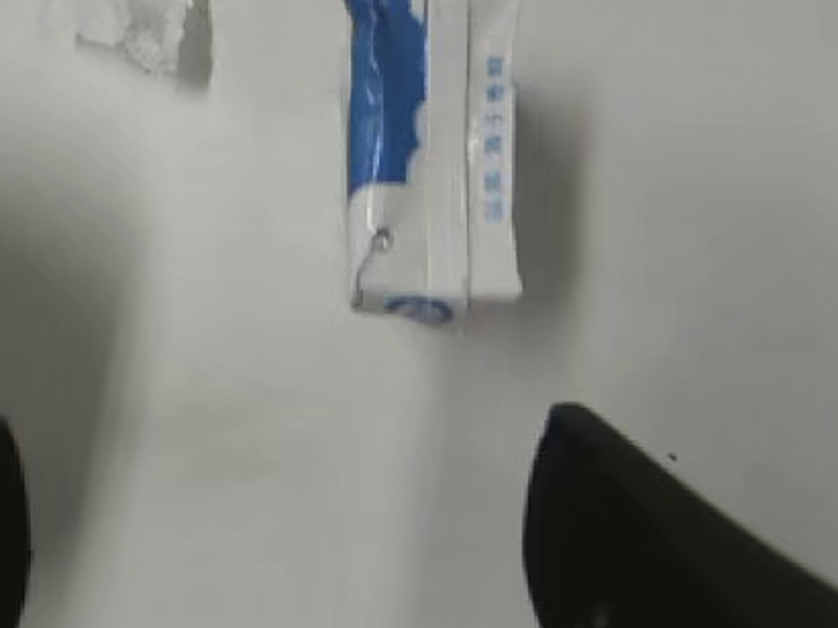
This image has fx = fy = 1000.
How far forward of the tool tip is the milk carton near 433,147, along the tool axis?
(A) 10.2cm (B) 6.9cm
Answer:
(B)
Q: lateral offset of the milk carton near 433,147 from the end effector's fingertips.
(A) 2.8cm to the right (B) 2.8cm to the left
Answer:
(A)
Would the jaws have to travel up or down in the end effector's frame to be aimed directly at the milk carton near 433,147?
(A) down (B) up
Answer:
(B)
